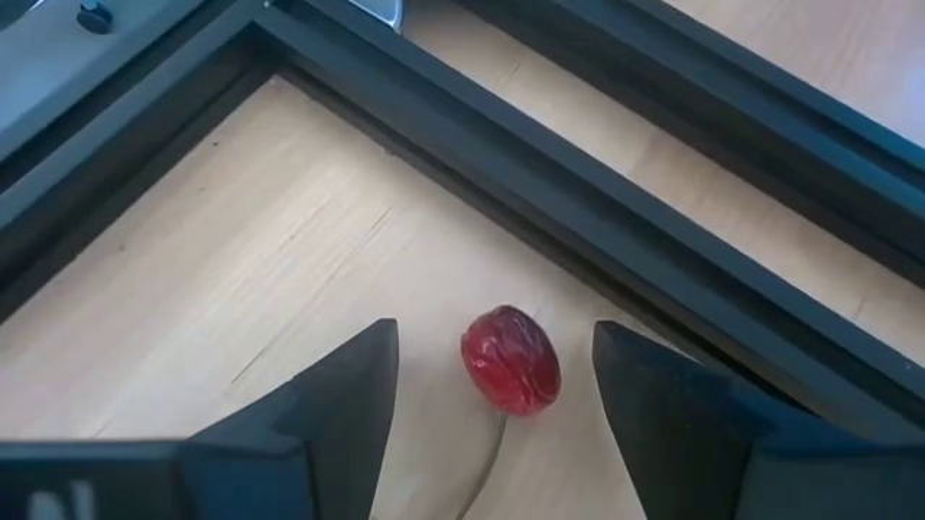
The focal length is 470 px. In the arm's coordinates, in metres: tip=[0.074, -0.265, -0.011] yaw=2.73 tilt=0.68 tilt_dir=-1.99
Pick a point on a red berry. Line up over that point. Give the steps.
Red berry: pixel (509, 360)
Where the gripper would land: (511, 341)
Error right in the image ≈ 0.000 m
Error up in the image ≈ -0.004 m
Image right, in the arm's axes = (cos(yaw), sin(yaw)) = (cos(2.73), sin(2.73)) = (-0.916, 0.400)
Image up, in the arm's axes = (-sin(yaw), cos(yaw)) = (-0.400, -0.916)
Move = error right * image right + error up * image up = 0.000 * (-0.916, 0.400) + (-0.004) * (-0.400, -0.916) = (0.002, 0.004) m
Target = tip + move = (0.074, -0.265) + (0.002, 0.004) = (0.076, -0.261) m
Distance to move = sqrt(0.002^2 + 0.004^2) = 0.004 m
Already lined up (within 0.02 m)? 0.004 < 0.02, so yes
